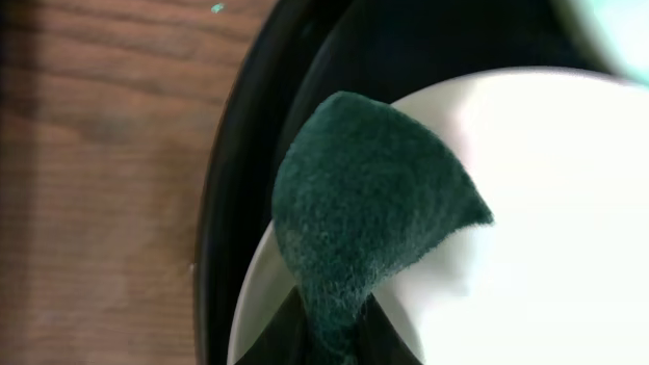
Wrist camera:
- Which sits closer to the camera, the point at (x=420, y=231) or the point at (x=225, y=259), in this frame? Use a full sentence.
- Comparing the point at (x=420, y=231) and the point at (x=225, y=259), the smaller distance from the camera belongs to the point at (x=420, y=231).
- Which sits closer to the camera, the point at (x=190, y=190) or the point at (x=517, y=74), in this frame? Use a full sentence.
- Comparing the point at (x=190, y=190) and the point at (x=517, y=74), the smaller distance from the camera belongs to the point at (x=517, y=74).
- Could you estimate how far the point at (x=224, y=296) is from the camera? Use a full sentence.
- The estimated depth of the point at (x=224, y=296) from the camera is 11.3 cm.
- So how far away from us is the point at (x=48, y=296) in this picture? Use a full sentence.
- The point at (x=48, y=296) is at a depth of 12.0 cm.
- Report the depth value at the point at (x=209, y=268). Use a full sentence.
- The estimated depth of the point at (x=209, y=268) from the camera is 11.3 cm.
